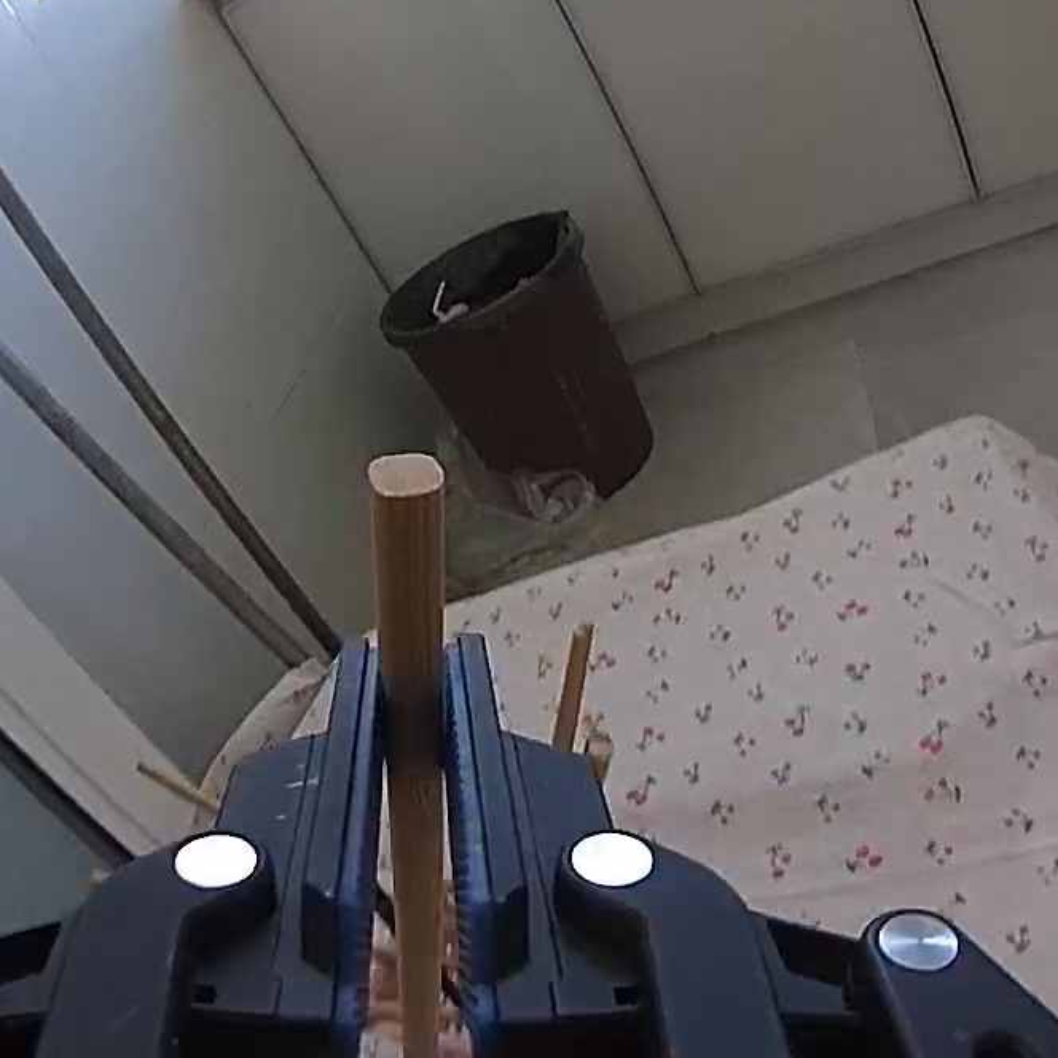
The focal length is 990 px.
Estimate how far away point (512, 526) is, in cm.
113.8
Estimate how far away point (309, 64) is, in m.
1.22
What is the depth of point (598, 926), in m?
0.07
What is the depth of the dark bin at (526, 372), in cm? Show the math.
True size ≈ 21.5 cm
Edge pixels: (440, 401), (614, 339)
Apparent size = √((614 - 440)² + (401 - 339)²) = 185 px
Depth = focal length · true size / apparent size = 990 · 21.5 / 185 = 115.1 cm
